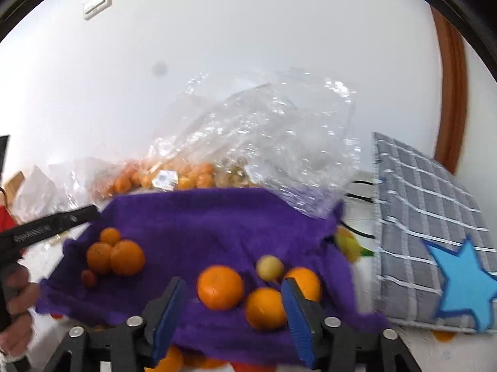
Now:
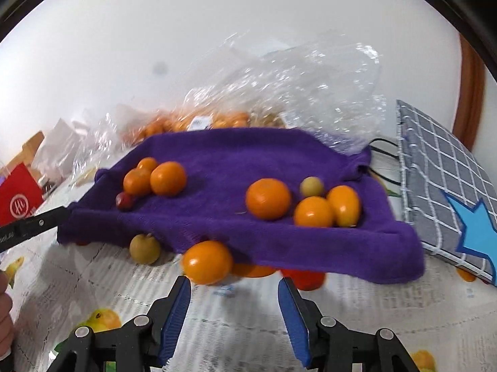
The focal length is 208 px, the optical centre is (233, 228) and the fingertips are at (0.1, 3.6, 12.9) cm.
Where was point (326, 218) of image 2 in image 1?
[277, 316]
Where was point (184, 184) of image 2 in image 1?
[143, 265]
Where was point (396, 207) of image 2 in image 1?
[368, 270]
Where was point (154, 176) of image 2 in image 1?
[113, 256]
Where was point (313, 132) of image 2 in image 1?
[278, 191]
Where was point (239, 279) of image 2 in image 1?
[192, 370]
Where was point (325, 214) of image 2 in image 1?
[277, 313]
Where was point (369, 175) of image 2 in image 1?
[336, 245]
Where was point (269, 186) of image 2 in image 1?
[220, 276]
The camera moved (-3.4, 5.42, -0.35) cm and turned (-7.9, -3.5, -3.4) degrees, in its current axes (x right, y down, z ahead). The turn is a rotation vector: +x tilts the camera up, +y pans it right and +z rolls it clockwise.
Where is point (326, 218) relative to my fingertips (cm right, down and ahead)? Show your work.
Match in image 1: (277, 316)
Lens distortion: too large to triangulate
Estimated depth ≈ 15.2 cm
Right of the camera ≈ 7.3 cm
Down from the camera ≈ -0.7 cm
From the fingertips = (right, down, depth) - fingertips = (7.3, -0.7, 15.2) - (0.1, 3.6, 12.9) = (7.2, -4.3, 2.3) cm
Between the fingers? no
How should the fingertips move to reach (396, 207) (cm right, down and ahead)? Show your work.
Match in image 1: (368, 270)
Lens distortion: too large to triangulate
Estimated depth ≈ 18.8 cm
Right of the camera ≈ 19.2 cm
Down from the camera ≈ -2.5 cm
From the fingertips = (right, down, depth) - fingertips = (19.2, -2.5, 18.8) - (0.1, 3.6, 12.9) = (19.1, -6.1, 5.9) cm
Between the fingers? no
